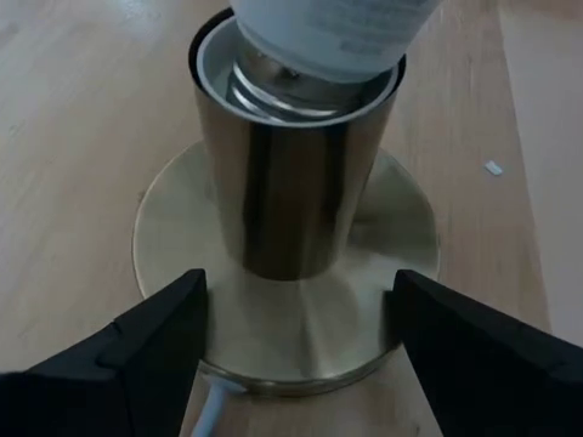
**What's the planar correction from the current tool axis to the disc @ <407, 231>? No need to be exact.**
In its own frame, the gripper should go toward the disc @ <407, 231> by 4 cm right and 1 cm up.

